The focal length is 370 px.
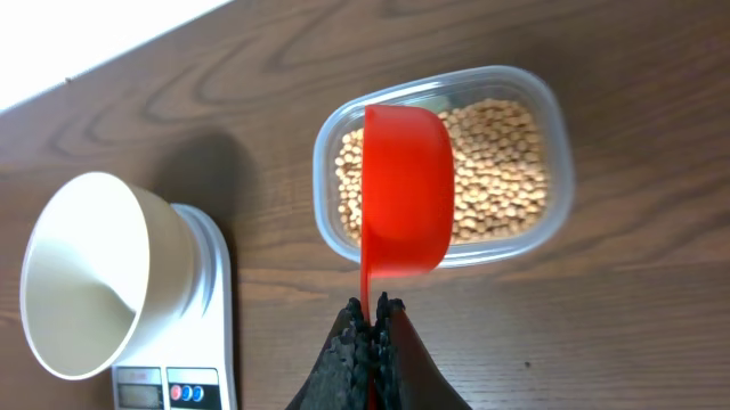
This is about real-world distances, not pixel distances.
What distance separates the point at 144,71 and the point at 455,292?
1.549 feet

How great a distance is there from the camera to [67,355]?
31.8cm

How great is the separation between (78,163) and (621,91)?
62.8 centimetres

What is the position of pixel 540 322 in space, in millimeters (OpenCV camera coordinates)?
(125, 84, 257)

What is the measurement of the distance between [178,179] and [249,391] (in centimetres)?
24.1

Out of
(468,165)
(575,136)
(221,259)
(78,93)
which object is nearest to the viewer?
(468,165)

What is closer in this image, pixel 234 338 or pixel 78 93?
pixel 234 338

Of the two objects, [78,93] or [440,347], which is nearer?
[440,347]

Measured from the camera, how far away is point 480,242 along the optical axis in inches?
8.93

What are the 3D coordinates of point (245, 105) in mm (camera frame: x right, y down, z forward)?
(-124, -106, 397)

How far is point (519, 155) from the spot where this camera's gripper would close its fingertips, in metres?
0.180

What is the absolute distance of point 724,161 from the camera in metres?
0.231

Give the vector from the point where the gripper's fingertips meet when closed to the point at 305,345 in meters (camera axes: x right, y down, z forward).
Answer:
(-0.049, 0.091, 0.230)

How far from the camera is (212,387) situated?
335 mm

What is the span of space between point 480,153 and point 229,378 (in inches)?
11.40

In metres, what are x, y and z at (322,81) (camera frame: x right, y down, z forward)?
(-0.038, -0.120, 0.362)

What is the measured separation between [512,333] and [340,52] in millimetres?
288

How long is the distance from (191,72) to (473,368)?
1.426 feet

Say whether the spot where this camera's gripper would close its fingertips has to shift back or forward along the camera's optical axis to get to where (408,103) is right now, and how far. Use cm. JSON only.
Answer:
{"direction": "forward", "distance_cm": 15.8}

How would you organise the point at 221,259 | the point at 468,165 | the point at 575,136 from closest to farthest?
the point at 468,165 < the point at 575,136 < the point at 221,259

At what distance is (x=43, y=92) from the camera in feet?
1.886

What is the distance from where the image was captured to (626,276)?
0.241 metres

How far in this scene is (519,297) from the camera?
0.264 metres

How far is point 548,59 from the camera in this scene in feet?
0.927

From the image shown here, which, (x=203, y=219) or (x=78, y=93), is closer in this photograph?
(x=203, y=219)

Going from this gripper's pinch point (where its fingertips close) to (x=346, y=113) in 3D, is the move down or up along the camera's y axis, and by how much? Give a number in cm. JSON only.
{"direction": "up", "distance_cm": 9.8}

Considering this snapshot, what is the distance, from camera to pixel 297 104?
1.214ft
